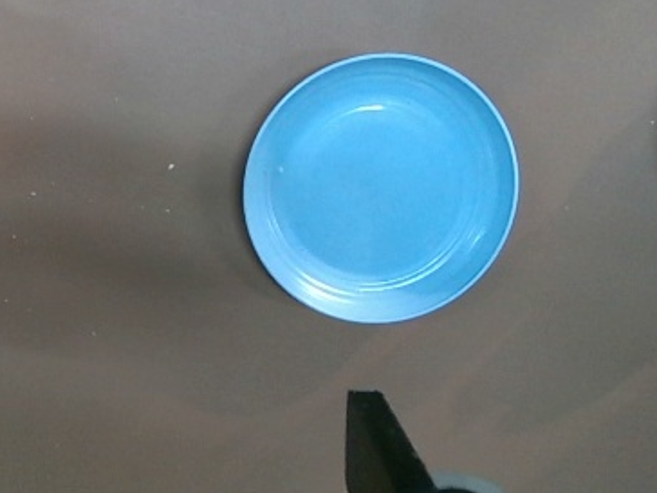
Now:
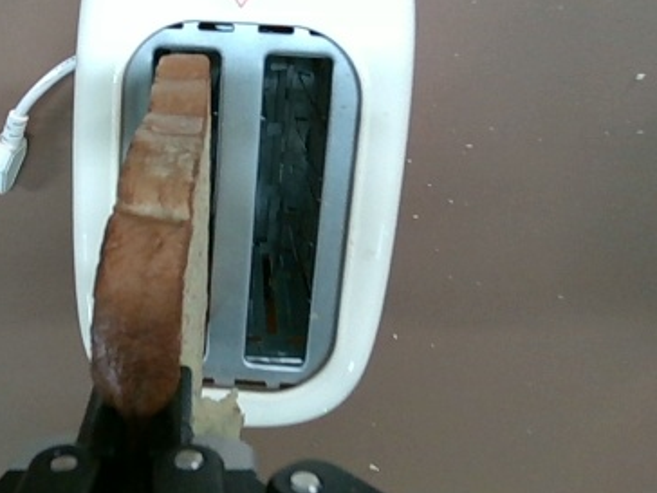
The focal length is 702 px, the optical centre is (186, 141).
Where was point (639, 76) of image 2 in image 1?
[171, 166]
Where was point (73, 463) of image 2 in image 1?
on the gripper
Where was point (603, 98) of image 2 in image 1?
[142, 177]
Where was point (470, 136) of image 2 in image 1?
[35, 186]
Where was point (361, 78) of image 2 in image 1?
out of view
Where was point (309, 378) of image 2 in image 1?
out of view
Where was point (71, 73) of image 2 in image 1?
out of view
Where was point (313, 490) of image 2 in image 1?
on the gripper
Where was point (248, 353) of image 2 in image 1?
out of view
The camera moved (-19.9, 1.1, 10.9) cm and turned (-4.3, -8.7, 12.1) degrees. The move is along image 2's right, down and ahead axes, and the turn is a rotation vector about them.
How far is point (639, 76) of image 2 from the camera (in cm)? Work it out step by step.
In image 1: (171, 166)
Lens distortion: small
Without the rotation = (171, 166) rotated by (4.3, 8.7, -12.1) degrees = (277, 105)
Shift in x = 277 − 639 = -362 px
Pixels from centre = 277 − 186 = 91 px
Depth = (focal length × move right − pixels from centre × move ahead) ÷ shift = (702 × (-19.9) − 91 × 10.9) ÷ (-362) = (-13969.8 − 991.9) ÷ (-362) = -14961.7 ÷ (-362) = 41.3 cm
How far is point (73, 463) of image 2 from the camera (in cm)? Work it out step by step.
In image 1: it moves with the camera, so can't triangulate
Depth ≈ 11.7 cm
